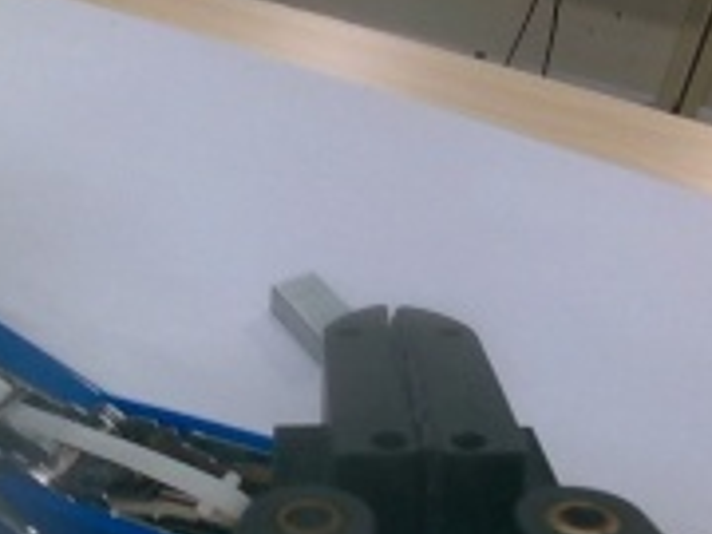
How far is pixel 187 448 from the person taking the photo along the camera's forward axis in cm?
13.1

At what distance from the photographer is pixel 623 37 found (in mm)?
1350

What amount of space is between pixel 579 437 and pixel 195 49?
21.8cm

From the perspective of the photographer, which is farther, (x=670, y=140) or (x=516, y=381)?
(x=670, y=140)

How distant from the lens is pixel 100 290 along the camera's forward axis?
216 mm

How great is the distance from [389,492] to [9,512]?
0.089m

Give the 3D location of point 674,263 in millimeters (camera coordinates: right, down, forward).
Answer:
(90, -1, 248)

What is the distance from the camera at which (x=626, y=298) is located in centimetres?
23.3

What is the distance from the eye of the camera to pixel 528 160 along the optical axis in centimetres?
28.8

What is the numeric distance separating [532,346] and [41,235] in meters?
0.133

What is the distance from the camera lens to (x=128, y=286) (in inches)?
8.57

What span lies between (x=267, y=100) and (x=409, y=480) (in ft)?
0.809

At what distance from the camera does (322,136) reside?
28.8 cm

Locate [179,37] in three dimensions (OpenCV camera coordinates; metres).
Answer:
(-0.069, -0.090, 0.341)

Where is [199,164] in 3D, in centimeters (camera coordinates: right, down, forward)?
(-4.9, -3.2, 26.8)

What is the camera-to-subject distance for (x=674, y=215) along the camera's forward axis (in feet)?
0.882

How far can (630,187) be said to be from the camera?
28.0 centimetres

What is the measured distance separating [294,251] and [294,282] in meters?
0.025

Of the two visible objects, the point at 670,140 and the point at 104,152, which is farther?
the point at 670,140

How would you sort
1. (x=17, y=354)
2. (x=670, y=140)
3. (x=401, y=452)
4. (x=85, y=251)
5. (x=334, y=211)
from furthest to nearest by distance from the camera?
(x=670, y=140) > (x=334, y=211) > (x=85, y=251) > (x=17, y=354) > (x=401, y=452)

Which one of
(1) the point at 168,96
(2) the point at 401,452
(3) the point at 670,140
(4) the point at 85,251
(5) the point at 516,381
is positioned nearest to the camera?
(2) the point at 401,452

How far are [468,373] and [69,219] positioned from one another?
180 millimetres

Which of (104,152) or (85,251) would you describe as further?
(104,152)
